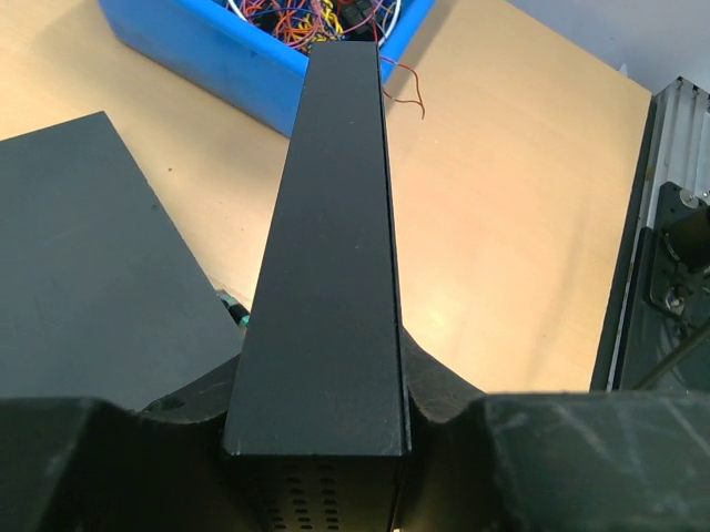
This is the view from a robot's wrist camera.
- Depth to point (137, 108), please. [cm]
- 41.6 cm.
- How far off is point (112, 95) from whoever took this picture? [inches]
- 16.3 in.
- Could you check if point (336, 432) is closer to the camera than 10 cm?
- Yes.
